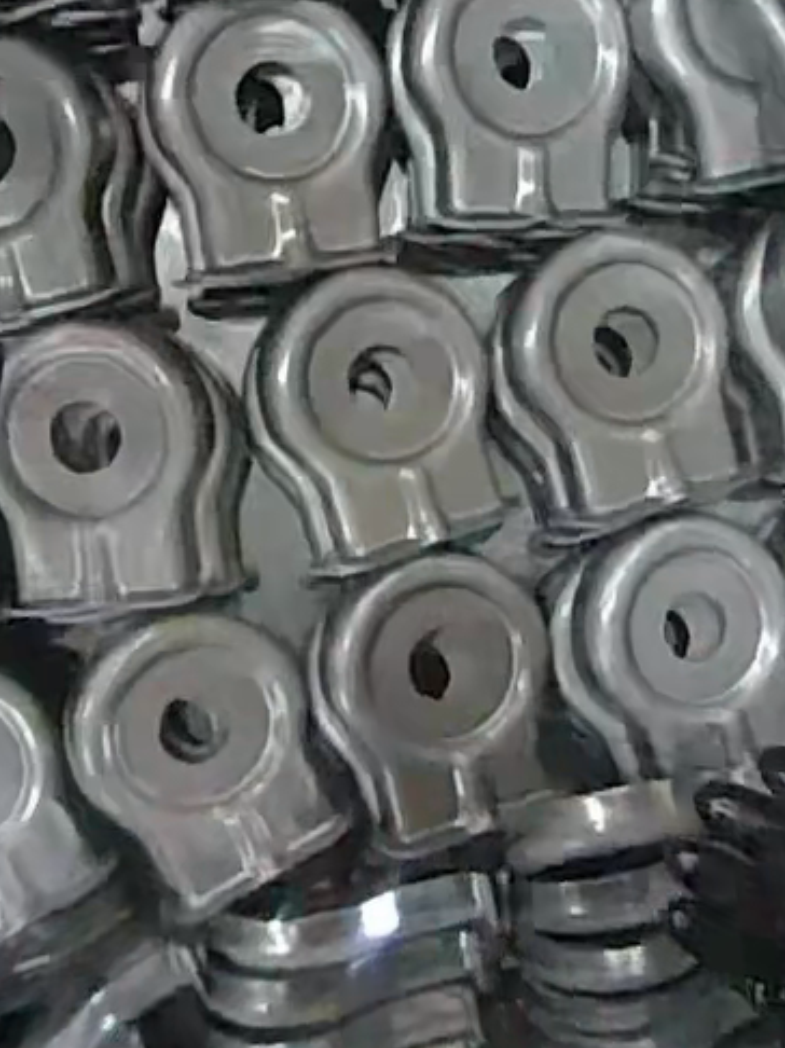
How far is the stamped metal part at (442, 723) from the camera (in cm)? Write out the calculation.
Endpoints: (423, 556), (423, 857)
Real size: about 13.4 cm
Apparent size = 857 - 556 = 301 px
Focal length: about 1230 px
Distance from the camera = focal length * real size / apparent size = 1230 * 13.4 / 301 = 54.8 cm
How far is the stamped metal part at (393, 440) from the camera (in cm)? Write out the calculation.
Endpoints: (334, 273), (415, 556)
Real size: about 13.0 cm
Apparent size = sqrt((415 - 334)^2 + (556 - 273)^2) = 294 px
Distance from the camera = focal length * real size / apparent size = 1230 * 13.0 / 294 = 54.4 cm
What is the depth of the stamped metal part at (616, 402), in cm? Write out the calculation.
Endpoints: (609, 229), (609, 533)
Real size: about 13.8 cm
Apparent size = 533 - 229 = 304 px
Distance from the camera = focal length * real size / apparent size = 1230 * 13.8 / 304 = 55.8 cm
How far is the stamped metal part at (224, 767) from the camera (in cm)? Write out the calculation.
Endpoints: (130, 633), (281, 878)
Real size: about 12.8 cm
Apparent size = sqrt((281 - 130)^2 + (878 - 633)^2) = 288 px
Distance from the camera = focal length * real size / apparent size = 1230 * 12.8 / 288 = 54.7 cm
